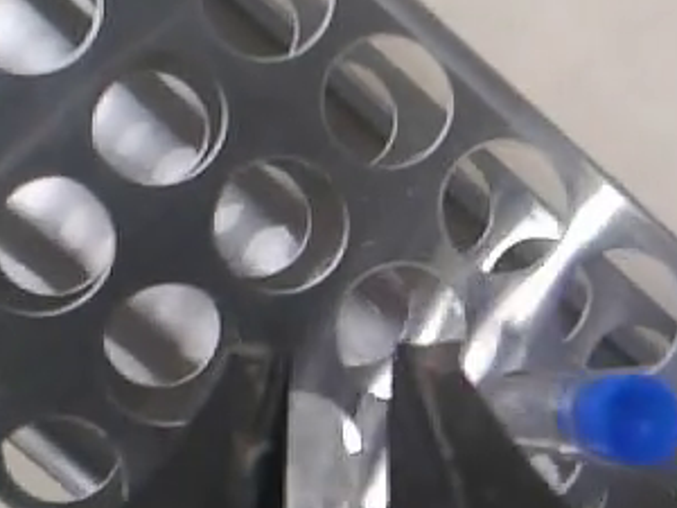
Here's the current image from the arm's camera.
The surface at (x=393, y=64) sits eighteen centimetres from the camera.
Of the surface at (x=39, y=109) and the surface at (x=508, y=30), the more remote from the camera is the surface at (x=508, y=30).
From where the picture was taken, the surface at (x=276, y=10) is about seventeen centimetres away.
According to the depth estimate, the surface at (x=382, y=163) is eighteen centimetres from the camera.
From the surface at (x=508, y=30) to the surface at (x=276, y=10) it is ten centimetres.
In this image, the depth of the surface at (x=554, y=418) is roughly sixteen centimetres.
